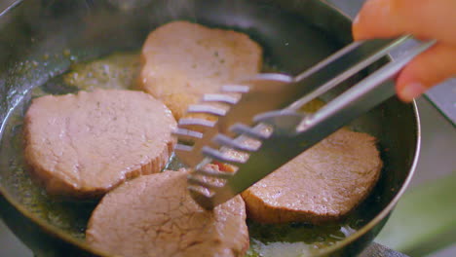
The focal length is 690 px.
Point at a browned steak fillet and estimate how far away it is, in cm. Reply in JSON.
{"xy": [96, 140], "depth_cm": 41.1}
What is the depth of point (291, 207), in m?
0.385
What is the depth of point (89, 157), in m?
0.400
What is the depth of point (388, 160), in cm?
42.6
